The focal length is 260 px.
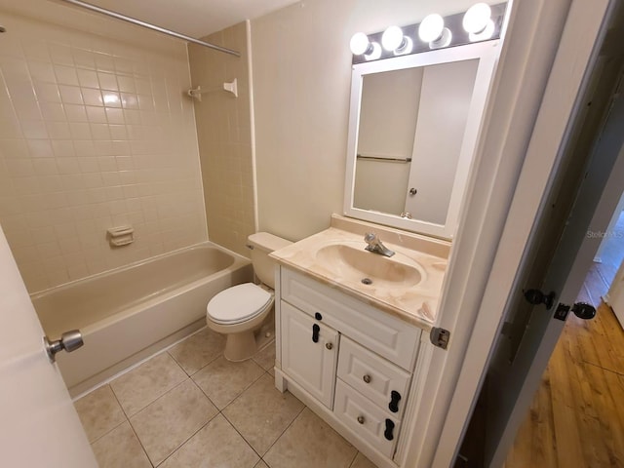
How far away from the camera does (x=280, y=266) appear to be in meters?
1.24

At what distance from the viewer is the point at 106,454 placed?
120 centimetres

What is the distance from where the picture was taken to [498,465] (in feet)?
3.01

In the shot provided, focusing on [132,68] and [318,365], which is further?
[132,68]

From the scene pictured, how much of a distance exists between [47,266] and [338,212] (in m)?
2.04

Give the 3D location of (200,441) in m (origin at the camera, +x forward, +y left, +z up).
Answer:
(1.26, 0.54, -1.01)

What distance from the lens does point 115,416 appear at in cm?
137

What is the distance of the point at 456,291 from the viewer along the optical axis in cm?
58

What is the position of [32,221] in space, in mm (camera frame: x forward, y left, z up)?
(1698, 1827, 80)

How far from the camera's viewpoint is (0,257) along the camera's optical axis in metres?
0.46

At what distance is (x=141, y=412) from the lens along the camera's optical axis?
4.56ft

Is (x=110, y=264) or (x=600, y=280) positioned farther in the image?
(x=600, y=280)

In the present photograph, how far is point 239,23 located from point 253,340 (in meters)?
2.12

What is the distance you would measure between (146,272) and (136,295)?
206 millimetres

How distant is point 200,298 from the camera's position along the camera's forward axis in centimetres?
193

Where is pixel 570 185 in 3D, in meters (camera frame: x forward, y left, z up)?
(0.85, -0.84, 0.16)

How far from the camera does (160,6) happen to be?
1533mm

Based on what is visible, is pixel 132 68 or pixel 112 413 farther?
pixel 132 68

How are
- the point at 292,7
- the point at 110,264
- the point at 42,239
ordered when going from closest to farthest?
the point at 292,7 → the point at 42,239 → the point at 110,264

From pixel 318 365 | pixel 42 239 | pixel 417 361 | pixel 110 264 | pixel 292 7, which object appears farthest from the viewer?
pixel 110 264

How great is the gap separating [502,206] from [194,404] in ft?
5.59

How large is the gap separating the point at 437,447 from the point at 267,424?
2.98ft

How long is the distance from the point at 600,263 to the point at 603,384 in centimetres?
223
